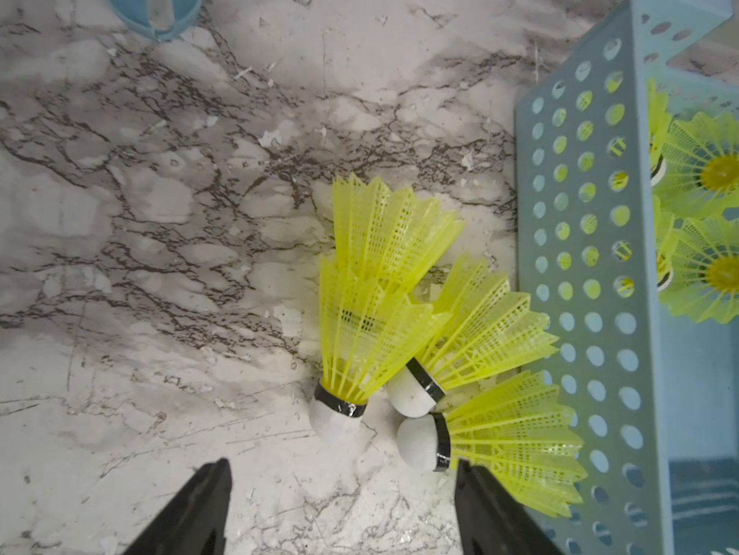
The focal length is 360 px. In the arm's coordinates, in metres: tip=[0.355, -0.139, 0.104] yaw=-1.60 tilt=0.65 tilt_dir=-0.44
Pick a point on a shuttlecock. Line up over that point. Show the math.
Shuttlecock: at (729, 273)
Where the gripper would land: (286, 402)
Error right in the picture ≈ 0.271 m
Error up in the picture ≈ 0.066 m
Picture right, in the arm's axes = (cos(yaw), sin(yaw)) = (cos(-1.60), sin(-1.60)) = (-0.029, -1.000)
Picture up, in the arm's axes = (-sin(yaw), cos(yaw)) = (1.000, -0.029)
Move = error right × picture right + error up × picture up = 0.271 × (-0.029, -1.000) + 0.066 × (1.000, -0.029) = (0.058, -0.273) m
Target = tip + move = (0.355, -0.139) + (0.058, -0.273) = (0.413, -0.412) m
Distance to move = √(0.058² + (-0.273)²) = 0.279 m
Lined up before the move (within 0.02 m)? 0.279 ≥ 0.02, so no
